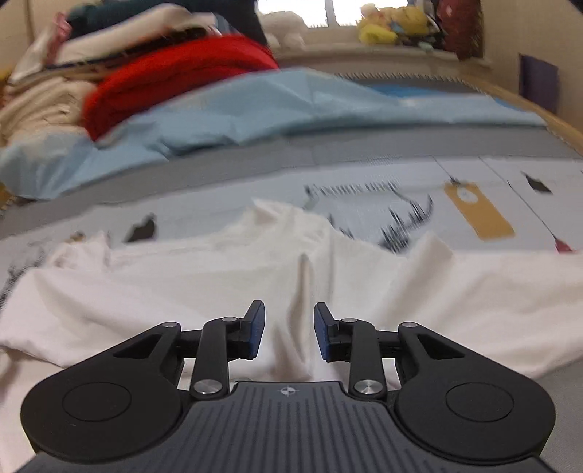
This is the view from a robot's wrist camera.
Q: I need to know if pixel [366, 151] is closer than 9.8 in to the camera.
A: No
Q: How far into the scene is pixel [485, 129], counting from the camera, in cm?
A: Its depth is about 47.2 cm.
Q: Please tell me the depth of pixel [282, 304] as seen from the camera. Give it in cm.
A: Pixel [282, 304] sits about 20.8 cm away.
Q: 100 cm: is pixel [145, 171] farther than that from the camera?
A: No
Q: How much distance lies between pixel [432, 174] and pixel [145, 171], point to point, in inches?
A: Roughly 22.2 in in a straight line.
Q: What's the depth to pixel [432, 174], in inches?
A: That's 13.7 in.
